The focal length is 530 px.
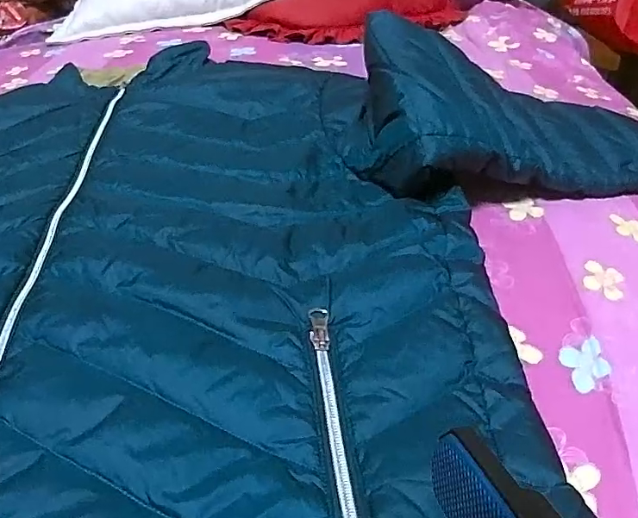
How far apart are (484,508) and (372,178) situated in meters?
0.329

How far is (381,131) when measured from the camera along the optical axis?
39.5 cm

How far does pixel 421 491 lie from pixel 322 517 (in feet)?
0.138

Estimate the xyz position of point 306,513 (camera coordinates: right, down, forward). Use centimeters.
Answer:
(-0.2, 9.9, 19.2)

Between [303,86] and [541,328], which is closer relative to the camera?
[541,328]

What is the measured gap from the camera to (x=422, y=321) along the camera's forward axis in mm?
279

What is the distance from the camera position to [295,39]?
2.455 feet

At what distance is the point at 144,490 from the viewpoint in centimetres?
19.0

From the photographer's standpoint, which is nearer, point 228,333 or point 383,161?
point 228,333

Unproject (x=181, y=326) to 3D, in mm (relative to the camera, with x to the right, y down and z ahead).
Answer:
(-71, 35, 268)

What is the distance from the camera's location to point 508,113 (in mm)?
435

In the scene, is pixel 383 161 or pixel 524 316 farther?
pixel 383 161

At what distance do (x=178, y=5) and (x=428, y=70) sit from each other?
59.0 cm

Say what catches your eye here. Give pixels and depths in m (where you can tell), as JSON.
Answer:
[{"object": "red frilled cushion", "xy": [358, 2]}, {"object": "pocket zip", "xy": [337, 449], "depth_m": 0.222}]

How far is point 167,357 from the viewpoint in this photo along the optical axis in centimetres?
24.9

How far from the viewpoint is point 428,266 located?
0.309 meters

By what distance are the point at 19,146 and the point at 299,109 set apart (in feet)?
0.893

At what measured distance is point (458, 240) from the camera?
13.17 inches
